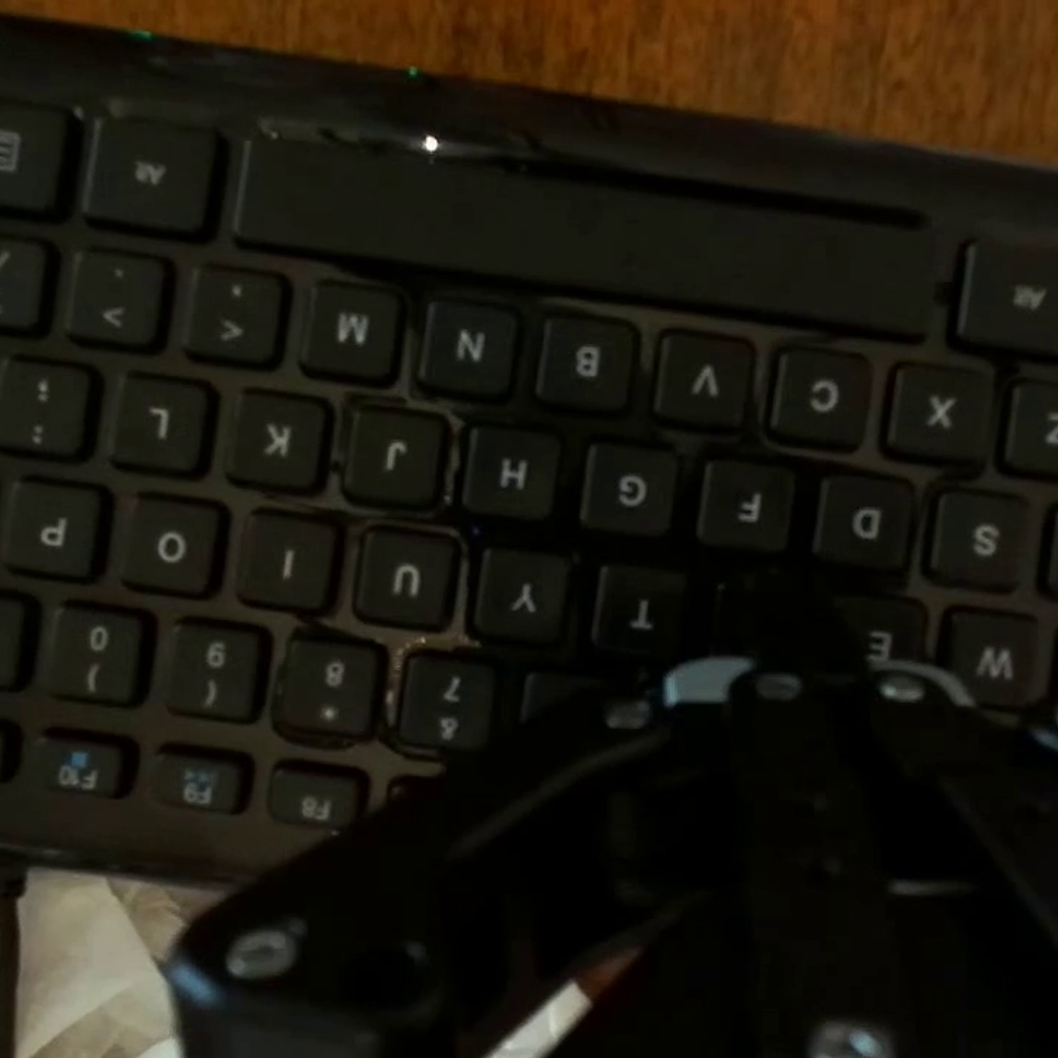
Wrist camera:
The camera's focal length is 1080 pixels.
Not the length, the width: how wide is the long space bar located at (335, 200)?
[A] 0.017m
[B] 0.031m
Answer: A
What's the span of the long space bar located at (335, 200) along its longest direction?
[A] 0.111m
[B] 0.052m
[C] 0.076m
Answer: A
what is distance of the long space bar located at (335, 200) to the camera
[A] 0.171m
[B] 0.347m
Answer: A
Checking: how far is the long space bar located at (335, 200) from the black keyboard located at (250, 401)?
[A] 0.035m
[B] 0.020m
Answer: A
